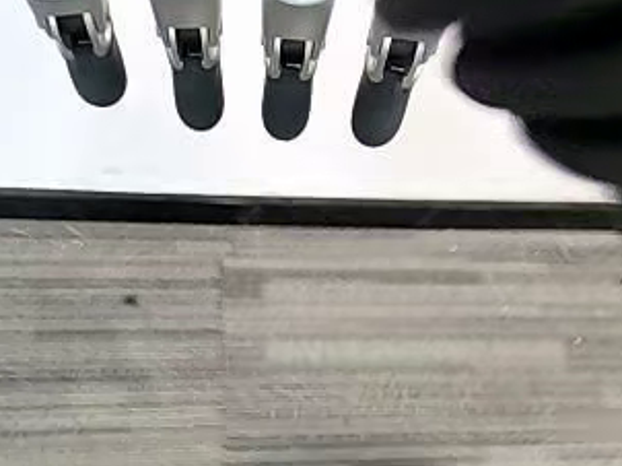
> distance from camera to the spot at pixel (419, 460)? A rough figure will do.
approximately 0.60 meters
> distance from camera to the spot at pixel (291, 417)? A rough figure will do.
approximately 0.58 meters
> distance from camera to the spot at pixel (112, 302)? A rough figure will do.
approximately 0.58 meters
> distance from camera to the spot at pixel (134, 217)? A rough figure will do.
approximately 0.61 meters
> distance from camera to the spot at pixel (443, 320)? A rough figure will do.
approximately 0.66 meters
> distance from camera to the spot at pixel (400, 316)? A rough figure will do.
approximately 0.65 meters
